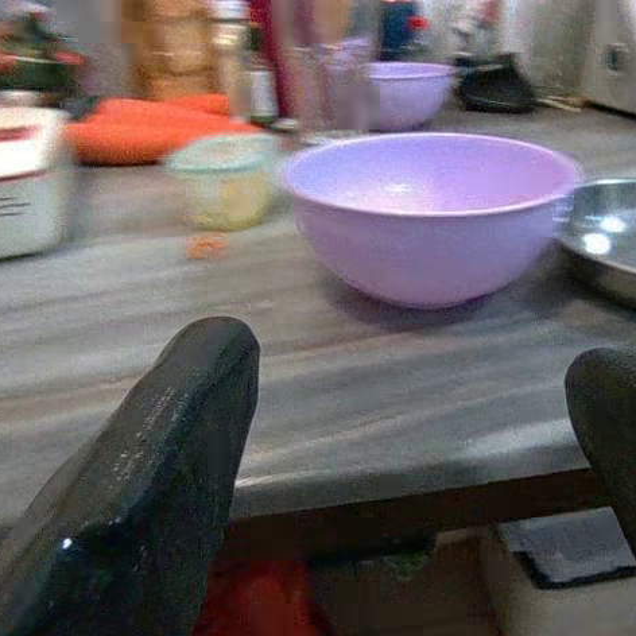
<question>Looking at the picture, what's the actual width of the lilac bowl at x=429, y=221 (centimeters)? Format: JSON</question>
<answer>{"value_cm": 11.5}</answer>
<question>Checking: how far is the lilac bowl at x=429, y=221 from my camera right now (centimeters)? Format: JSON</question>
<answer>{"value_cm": 21.1}</answer>
